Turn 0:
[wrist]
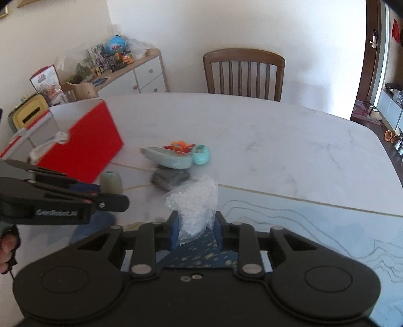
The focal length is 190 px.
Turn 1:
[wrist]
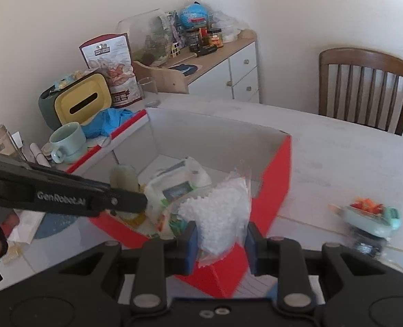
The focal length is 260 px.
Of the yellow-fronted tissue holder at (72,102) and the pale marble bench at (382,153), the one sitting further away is the yellow-fronted tissue holder.
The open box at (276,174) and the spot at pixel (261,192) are 1.9 inches apart.
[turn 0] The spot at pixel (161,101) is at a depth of 19.7 inches.
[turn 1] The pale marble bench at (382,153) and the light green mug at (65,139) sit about 26.6 inches from each other.
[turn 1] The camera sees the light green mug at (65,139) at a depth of 20.6 inches.
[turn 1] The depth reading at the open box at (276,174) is 12.3 inches.
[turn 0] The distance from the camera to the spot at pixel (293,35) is 28.3 inches.
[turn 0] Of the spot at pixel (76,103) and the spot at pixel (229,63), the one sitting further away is the spot at pixel (229,63).
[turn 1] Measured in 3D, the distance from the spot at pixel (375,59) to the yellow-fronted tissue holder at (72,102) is 43.9 inches.
